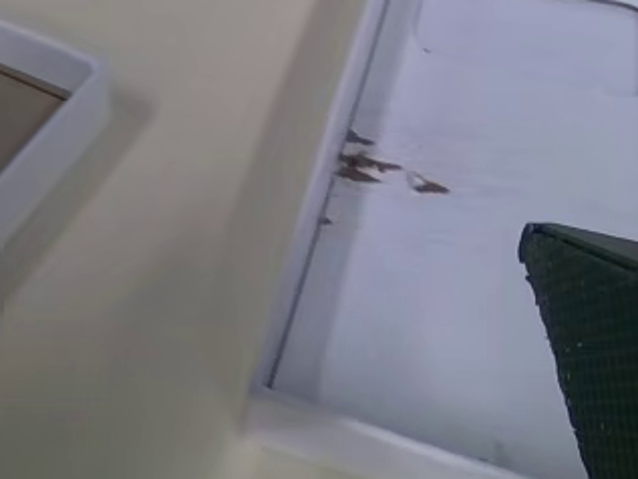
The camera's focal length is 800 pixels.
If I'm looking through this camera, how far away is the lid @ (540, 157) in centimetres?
21.8 cm
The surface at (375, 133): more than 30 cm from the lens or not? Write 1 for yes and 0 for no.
0
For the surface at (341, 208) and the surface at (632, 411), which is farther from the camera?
the surface at (341, 208)
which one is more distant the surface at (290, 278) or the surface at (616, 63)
the surface at (616, 63)
